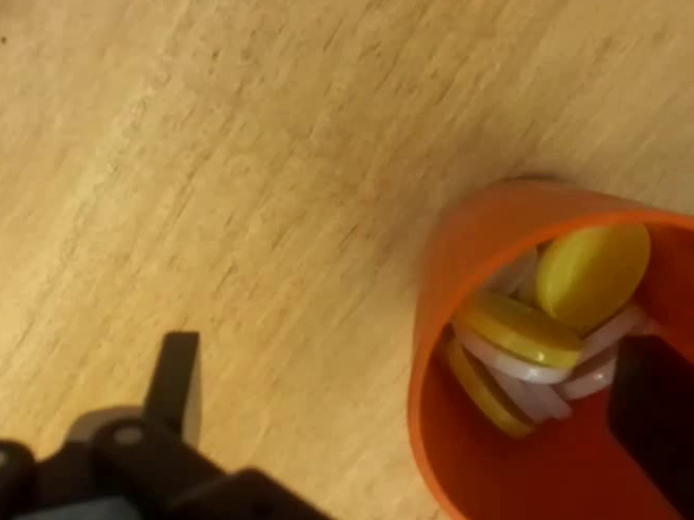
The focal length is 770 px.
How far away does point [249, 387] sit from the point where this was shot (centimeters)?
approximately 24.9 cm
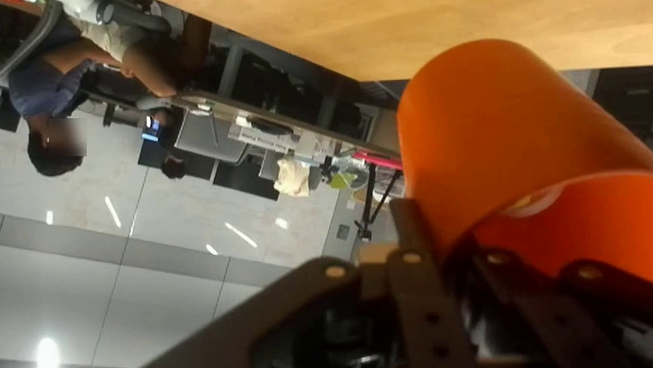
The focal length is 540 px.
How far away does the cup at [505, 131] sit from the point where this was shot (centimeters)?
approximately 14.7 cm
